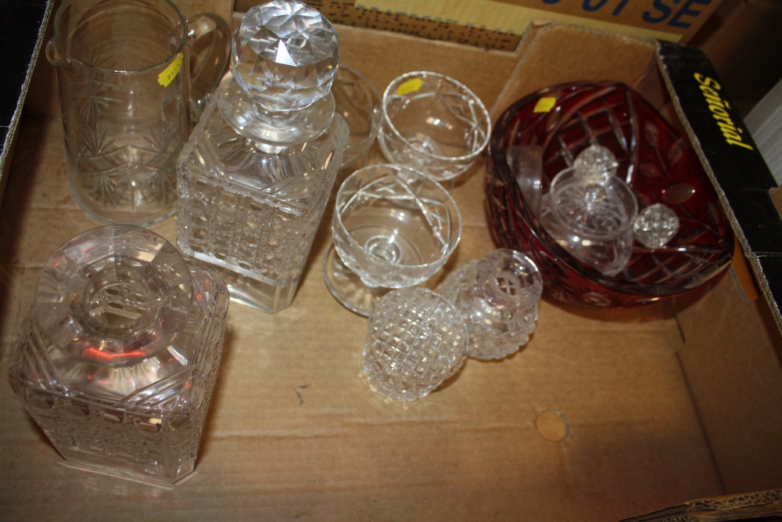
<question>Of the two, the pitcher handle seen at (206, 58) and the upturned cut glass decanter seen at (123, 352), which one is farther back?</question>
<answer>the pitcher handle</answer>
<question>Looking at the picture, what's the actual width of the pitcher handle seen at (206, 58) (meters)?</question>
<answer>0.025 m</answer>
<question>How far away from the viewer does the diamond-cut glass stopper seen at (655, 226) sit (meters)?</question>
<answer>0.731 m</answer>
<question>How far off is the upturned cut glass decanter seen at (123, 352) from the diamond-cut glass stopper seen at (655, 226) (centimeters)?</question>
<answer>41.0 cm</answer>
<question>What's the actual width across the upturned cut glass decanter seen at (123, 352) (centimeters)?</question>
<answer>11.1 cm</answer>
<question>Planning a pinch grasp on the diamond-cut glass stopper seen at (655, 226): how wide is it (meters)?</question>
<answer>0.030 m</answer>
